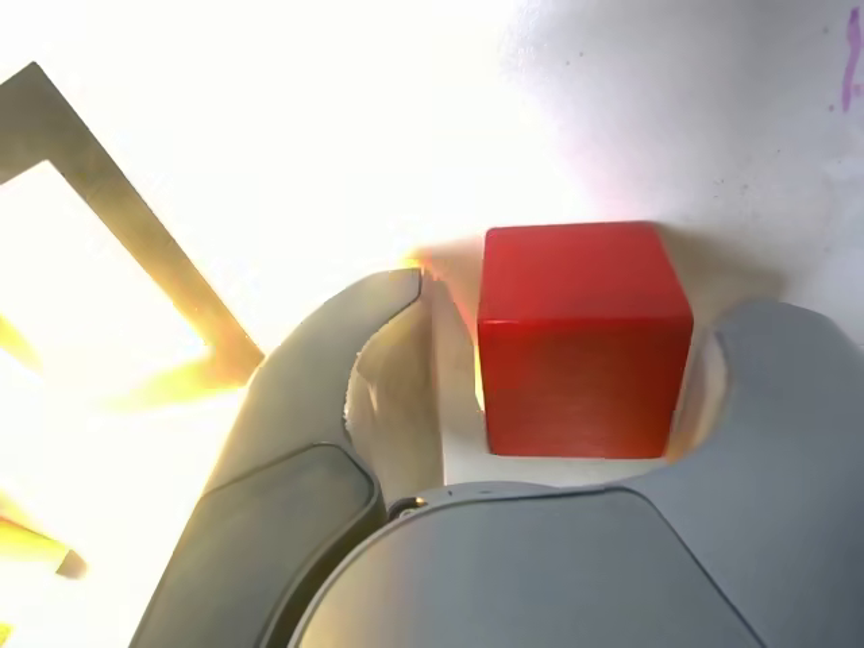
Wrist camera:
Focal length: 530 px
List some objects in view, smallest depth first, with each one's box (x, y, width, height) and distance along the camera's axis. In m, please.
- red cube: [478, 223, 215, 236], 0.100 m
- brown square frame: [0, 63, 262, 346], 0.135 m

